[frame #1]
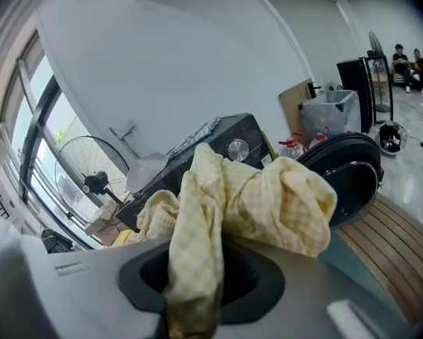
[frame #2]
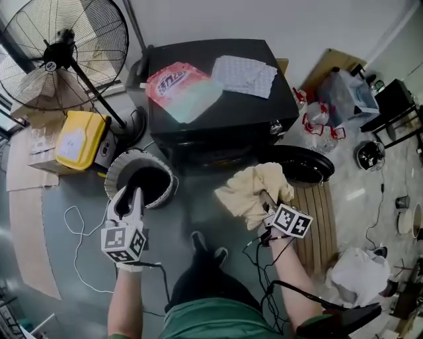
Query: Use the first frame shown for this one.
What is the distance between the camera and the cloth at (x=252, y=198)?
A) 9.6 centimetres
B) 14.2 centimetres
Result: A
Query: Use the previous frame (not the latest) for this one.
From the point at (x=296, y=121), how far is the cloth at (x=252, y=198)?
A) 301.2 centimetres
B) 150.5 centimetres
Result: B
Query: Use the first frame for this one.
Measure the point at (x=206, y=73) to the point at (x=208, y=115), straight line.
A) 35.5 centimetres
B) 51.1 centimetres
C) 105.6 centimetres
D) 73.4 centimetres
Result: A
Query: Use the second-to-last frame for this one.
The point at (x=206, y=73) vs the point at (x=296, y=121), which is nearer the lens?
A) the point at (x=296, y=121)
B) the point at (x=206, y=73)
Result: B
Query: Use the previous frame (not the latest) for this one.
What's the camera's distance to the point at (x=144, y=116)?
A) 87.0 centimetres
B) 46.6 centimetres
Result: A
